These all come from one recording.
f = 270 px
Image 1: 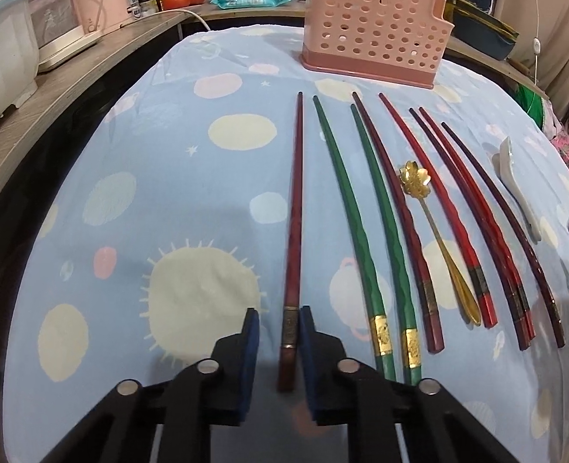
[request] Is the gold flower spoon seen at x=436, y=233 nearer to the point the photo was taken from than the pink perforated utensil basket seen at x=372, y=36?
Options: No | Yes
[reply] Yes
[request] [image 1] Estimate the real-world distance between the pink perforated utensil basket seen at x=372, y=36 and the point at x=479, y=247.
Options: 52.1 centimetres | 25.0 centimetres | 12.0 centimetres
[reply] 25.0 centimetres
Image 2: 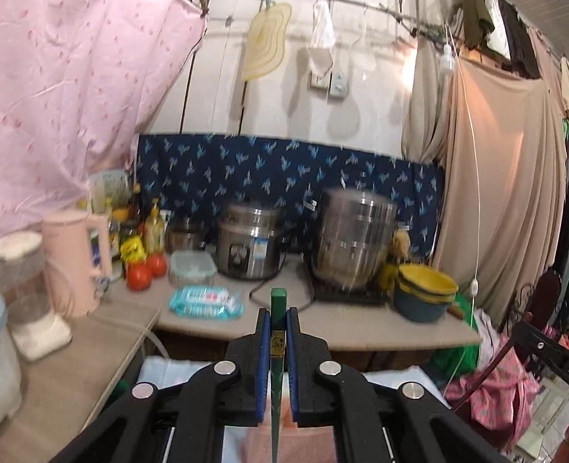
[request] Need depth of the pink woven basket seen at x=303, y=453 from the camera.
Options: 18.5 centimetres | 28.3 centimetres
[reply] 28.3 centimetres
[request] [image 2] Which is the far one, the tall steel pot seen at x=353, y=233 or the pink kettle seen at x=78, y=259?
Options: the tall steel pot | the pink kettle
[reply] the tall steel pot
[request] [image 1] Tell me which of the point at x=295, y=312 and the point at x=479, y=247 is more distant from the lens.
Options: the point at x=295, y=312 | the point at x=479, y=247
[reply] the point at x=479, y=247
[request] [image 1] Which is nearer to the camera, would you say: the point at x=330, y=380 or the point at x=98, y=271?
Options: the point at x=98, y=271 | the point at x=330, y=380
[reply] the point at x=330, y=380
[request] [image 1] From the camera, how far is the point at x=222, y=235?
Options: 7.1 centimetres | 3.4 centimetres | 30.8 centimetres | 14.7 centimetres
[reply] 14.7 centimetres
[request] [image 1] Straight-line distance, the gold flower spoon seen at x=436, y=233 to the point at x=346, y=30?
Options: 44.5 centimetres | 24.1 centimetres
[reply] 24.1 centimetres
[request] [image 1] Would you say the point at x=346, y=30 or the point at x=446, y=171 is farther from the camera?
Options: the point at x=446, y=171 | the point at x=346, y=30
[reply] the point at x=346, y=30
